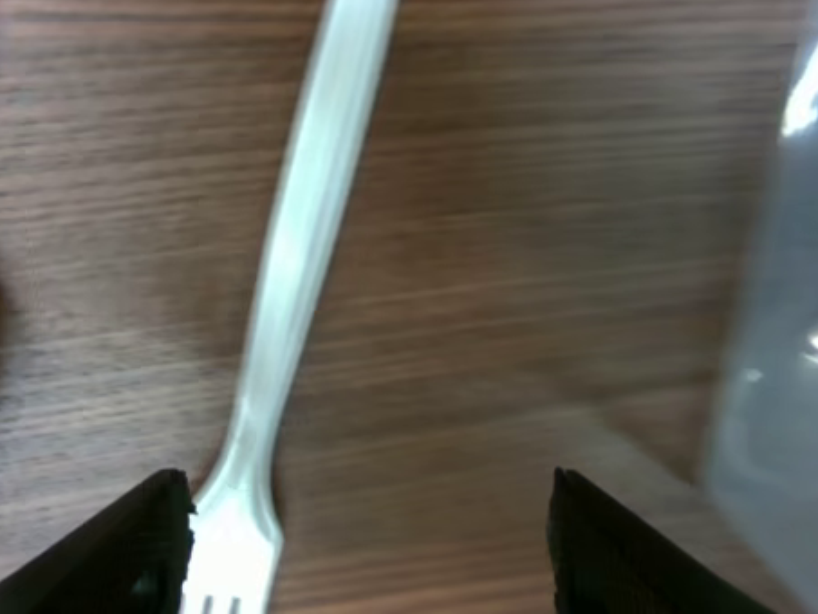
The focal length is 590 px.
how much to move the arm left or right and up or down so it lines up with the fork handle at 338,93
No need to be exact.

0.01 m left and 0.06 m up

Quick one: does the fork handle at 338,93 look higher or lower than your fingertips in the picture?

higher

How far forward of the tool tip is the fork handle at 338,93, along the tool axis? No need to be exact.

around 0.04 m

